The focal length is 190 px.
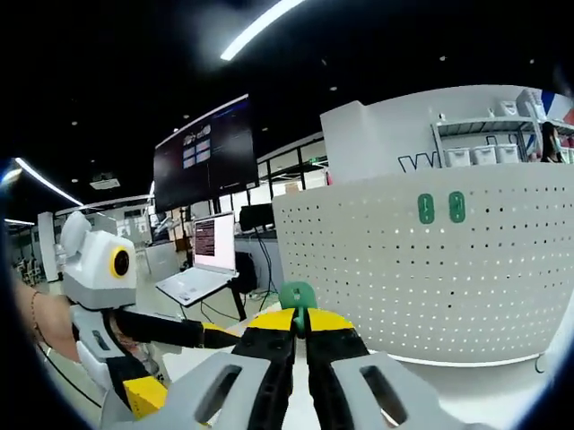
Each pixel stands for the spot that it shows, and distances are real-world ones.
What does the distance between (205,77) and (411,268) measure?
8.700ft

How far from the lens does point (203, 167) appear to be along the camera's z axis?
0.63 m

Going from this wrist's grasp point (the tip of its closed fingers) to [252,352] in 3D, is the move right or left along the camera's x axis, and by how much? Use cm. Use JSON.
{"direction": "left", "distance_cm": 2.9}

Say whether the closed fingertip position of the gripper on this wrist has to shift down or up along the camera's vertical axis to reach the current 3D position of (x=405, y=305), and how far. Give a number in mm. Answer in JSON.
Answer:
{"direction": "down", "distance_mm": 95}

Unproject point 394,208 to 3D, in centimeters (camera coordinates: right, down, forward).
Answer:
(15.2, -1.9, 27.5)

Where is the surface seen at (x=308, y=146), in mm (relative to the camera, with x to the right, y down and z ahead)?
(233, -1647, 3997)

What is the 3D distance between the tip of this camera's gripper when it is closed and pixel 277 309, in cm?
54.7

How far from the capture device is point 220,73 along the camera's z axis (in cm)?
165.9

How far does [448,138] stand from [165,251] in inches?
217.67

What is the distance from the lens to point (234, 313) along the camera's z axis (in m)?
1.93

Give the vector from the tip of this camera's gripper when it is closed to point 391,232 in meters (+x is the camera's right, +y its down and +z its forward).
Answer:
(0.140, -0.036, 0.156)

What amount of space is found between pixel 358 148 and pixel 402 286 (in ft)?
8.89

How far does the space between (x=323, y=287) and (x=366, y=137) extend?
2.69 m

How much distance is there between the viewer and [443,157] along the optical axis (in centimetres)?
148.0

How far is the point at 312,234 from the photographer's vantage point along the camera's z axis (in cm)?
40.0

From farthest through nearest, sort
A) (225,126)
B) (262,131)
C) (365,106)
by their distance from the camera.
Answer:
1. (262,131)
2. (365,106)
3. (225,126)

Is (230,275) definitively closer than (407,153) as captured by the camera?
Yes

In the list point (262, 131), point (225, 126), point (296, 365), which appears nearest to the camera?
point (296, 365)

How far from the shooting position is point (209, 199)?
0.65 metres

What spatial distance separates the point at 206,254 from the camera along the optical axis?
78.7 cm

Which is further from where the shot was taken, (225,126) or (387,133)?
(387,133)

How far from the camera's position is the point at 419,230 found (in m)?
0.25

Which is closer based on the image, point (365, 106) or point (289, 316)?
point (289, 316)

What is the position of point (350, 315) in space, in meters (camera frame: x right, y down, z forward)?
(0.111, 0.204, 0.360)

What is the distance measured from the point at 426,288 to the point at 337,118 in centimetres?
304.8

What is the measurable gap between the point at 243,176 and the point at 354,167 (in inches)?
95.23

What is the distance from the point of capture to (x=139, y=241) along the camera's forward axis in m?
4.10
